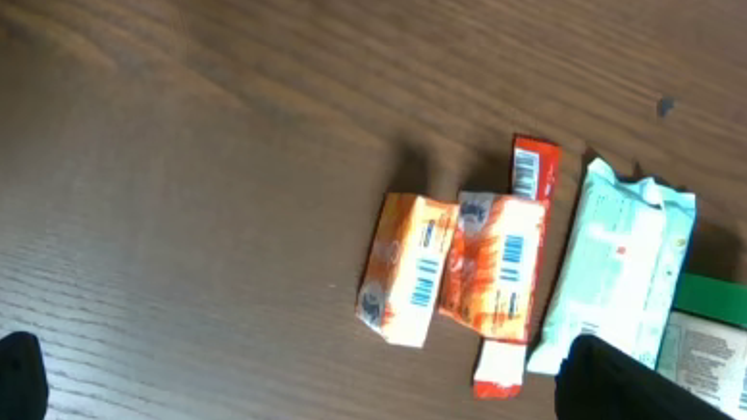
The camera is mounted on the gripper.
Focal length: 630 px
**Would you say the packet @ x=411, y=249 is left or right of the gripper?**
The answer is right.

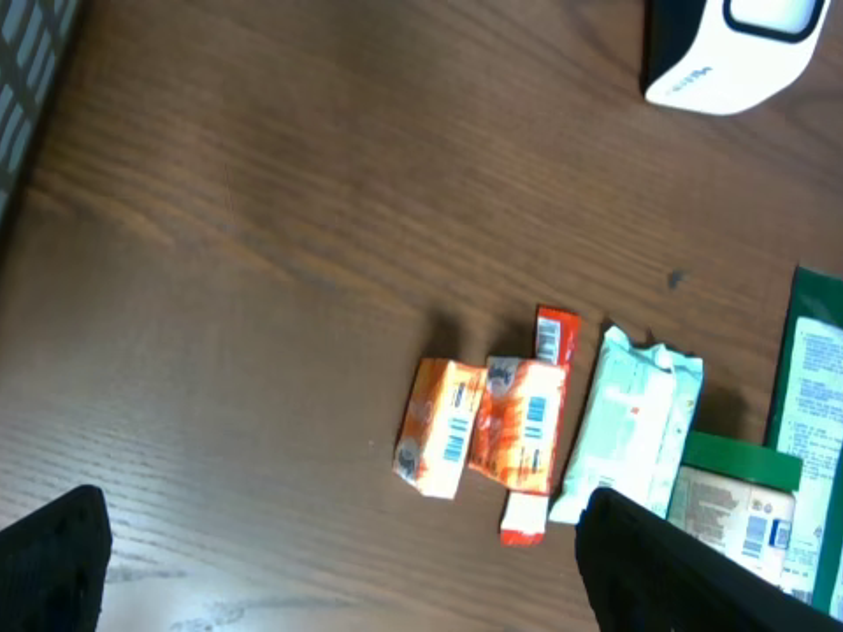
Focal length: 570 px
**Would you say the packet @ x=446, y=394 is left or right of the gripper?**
The answer is right.

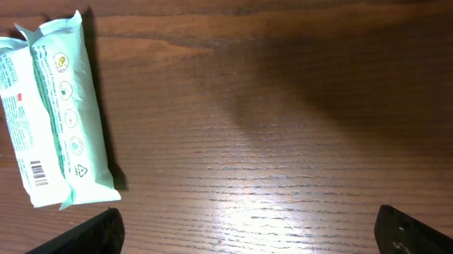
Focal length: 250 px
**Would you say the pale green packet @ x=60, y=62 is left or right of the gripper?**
The answer is left.

